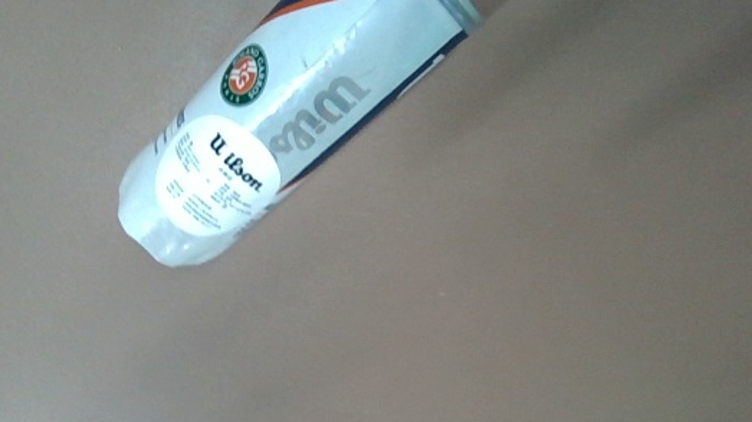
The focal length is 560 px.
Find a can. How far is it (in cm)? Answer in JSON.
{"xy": [376, 13], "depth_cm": 23.5}
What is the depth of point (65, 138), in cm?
36.8
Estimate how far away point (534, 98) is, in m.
0.308
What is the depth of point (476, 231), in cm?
35.4
